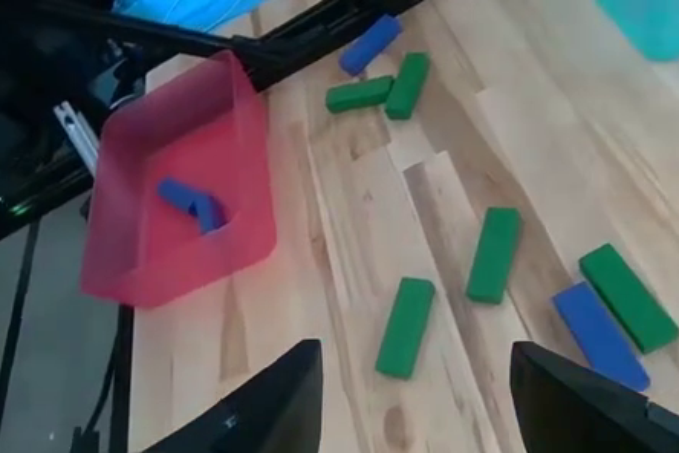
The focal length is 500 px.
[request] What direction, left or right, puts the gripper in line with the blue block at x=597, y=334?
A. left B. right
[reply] B.
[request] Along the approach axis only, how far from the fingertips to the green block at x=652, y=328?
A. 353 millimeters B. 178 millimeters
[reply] B.
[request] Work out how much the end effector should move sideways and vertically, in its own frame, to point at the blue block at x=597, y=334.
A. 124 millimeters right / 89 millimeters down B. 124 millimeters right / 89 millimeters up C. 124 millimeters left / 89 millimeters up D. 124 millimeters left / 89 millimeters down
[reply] A.
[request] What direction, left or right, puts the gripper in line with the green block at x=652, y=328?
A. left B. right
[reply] B.
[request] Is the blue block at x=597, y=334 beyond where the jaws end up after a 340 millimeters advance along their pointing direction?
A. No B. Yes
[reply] A.
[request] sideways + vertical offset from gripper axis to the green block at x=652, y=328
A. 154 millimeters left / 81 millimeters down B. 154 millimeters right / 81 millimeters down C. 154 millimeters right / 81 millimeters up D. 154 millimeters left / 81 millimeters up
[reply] B.
